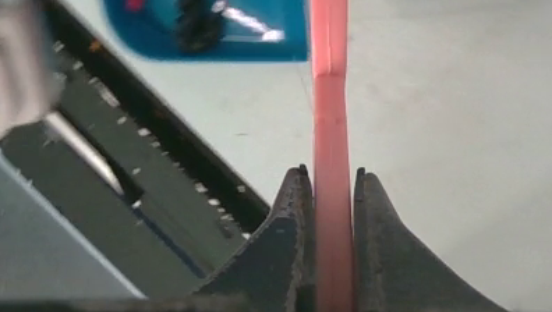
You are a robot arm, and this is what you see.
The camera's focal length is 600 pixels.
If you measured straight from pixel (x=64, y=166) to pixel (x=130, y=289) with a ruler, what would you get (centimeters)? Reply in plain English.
Best guess: 11.0 centimetres.
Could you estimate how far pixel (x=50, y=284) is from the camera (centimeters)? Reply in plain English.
I'd estimate 53.2 centimetres.
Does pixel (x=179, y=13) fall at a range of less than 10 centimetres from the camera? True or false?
False.
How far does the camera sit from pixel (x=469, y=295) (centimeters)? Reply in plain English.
It's 7.8 centimetres away.
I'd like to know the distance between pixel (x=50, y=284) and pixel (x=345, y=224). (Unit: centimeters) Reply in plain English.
Roughly 47.8 centimetres in a straight line.
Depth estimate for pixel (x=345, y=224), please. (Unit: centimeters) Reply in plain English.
It's 10.7 centimetres away.
